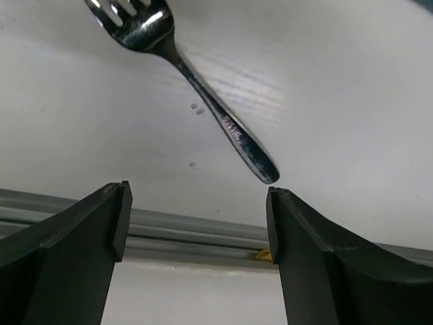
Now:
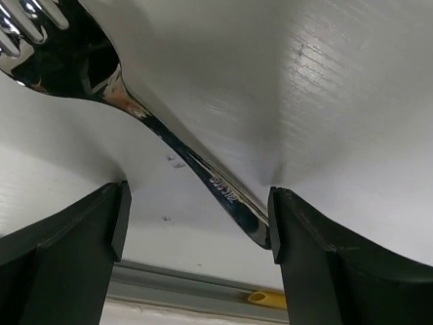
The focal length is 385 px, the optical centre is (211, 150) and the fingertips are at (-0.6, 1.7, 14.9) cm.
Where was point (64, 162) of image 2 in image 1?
[125, 116]
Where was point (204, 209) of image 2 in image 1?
[219, 150]
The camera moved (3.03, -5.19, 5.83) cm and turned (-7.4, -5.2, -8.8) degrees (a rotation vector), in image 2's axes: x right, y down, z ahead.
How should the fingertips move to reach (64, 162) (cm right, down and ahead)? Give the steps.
In image 1: (125, 116)
Lens distortion: small
Without the rotation = (125, 116) rotated by (7.4, 5.2, 8.8) degrees = (170, 56)
Shift in x = 170 - 64 = 106 px
Pixels from centre = 170 - 211 = -41 px
Depth = (focal length × move right - pixels from centre × move ahead) / shift = (385 × 3.03 - (-41) × 5.83) / 106 = (1166.55 - (-239.03)) / 106 = 1405.58 / 106 = 13.3 cm
Right of the camera = (x - centre x) × depth / focal length = (64 - 211) × 13.3 / 385 = -5.1 cm
Down from the camera = (y - centre y) × depth / focal length = (162 - 150) × 13.3 / 385 = 0.4 cm
From the fingertips = (right, down, depth) - fingertips = (-5.1, 0.4, 13.3) - (-0.6, 1.7, 14.9) = (-4.5, -1.3, -1.6) cm
If I closed now, would that point be between the fingertips? no
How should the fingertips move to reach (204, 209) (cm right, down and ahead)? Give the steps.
In image 1: (219, 150)
Lens distortion: small
Without the rotation = (219, 150) rotated by (7.4, 5.2, 8.8) degrees = (258, 104)
Shift in y = 104 - 209 = -105 px
Pixels from centre = 104 - 150 = -46 px
Depth = (focal length × move down - pixels from centre × move ahead) / shift = (385 × (-5.19) - (-46) × 5.83) / (-105) = (-1998.15 - (-268.18)) / (-105) = -1729.97 / (-105) = 16.5 cm
Right of the camera = (x - centre x) × depth / focal length = (204 - 211) × 16.5 / 385 = -0.3 cm
Down from the camera = (y - centre y) × depth / focal length = (209 - 150) × 16.5 / 385 = 2.5 cm
From the fingertips = (right, down, depth) - fingertips = (-0.3, 2.5, 16.5) - (-0.6, 1.7, 14.9) = (0.3, 0.8, 1.6) cm
If I closed now, would that point be between the fingertips? maybe
